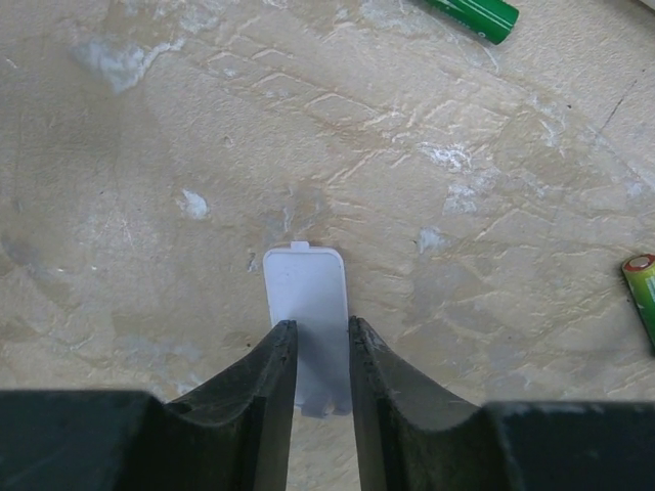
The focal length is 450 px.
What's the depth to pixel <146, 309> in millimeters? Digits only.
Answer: 150
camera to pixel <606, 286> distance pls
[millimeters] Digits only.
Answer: 151
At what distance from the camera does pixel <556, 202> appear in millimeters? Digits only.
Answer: 143
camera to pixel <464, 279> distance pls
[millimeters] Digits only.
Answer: 150
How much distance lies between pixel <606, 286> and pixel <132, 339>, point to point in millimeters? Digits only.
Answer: 164
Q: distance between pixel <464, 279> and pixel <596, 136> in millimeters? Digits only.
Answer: 60
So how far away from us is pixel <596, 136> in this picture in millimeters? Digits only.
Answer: 138
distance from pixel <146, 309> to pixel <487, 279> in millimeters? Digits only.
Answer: 116
